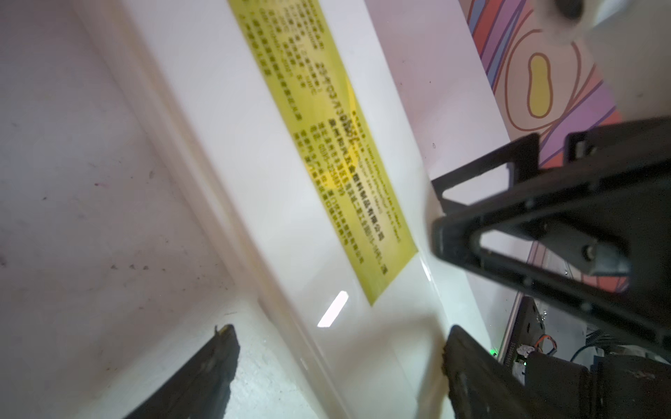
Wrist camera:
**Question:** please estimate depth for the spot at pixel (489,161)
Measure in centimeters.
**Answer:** 16.1 cm.

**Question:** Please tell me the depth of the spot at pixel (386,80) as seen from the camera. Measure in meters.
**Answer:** Close to 0.093 m.

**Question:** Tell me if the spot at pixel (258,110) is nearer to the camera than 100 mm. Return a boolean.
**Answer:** true

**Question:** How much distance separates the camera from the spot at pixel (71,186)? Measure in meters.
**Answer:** 0.100 m or so.

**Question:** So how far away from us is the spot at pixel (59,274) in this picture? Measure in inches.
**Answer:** Looks like 3.7 in.

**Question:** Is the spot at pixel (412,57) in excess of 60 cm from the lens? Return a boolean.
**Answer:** false

